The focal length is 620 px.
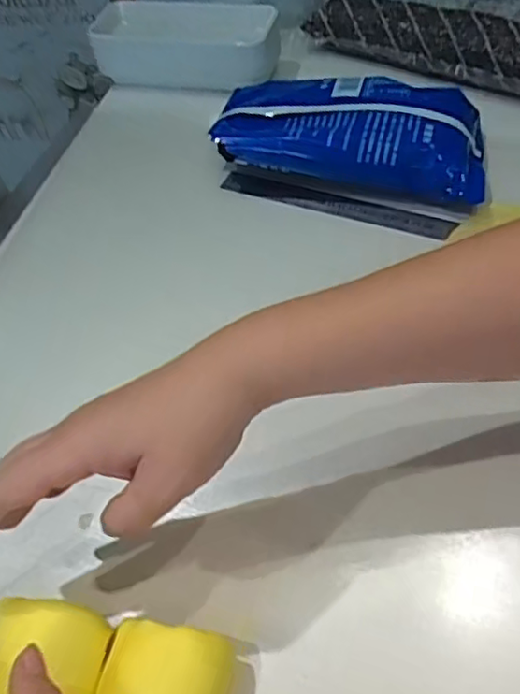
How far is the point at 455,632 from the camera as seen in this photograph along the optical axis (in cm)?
34.2

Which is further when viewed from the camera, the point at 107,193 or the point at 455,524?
the point at 107,193

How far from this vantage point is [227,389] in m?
0.284

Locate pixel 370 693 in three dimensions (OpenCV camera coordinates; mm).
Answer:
(60, 189, 330)

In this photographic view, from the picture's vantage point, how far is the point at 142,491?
0.281 meters

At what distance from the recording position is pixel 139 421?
283 mm

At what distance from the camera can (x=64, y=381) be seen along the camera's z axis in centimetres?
62.5

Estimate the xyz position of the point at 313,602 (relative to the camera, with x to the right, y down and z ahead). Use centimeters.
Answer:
(3.2, 15.1, 36.0)

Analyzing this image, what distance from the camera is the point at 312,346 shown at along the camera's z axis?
288 millimetres

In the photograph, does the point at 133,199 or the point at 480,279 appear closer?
the point at 480,279

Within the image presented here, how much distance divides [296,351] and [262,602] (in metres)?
0.168

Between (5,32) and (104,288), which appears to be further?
(5,32)

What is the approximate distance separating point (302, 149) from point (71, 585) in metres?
0.389

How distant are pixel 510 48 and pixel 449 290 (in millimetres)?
428

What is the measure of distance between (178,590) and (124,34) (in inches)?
22.73

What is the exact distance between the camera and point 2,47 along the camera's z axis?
1293 millimetres

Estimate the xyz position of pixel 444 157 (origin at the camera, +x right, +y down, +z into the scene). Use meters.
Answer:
(0.158, -0.162, 0.524)

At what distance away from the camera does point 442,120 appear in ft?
1.760

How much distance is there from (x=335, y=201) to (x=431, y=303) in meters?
0.293

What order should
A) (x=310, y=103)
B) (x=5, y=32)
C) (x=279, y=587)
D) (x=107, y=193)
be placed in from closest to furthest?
(x=279, y=587) → (x=310, y=103) → (x=107, y=193) → (x=5, y=32)

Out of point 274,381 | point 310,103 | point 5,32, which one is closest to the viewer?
point 274,381

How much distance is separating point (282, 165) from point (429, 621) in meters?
0.394

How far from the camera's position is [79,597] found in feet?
1.251
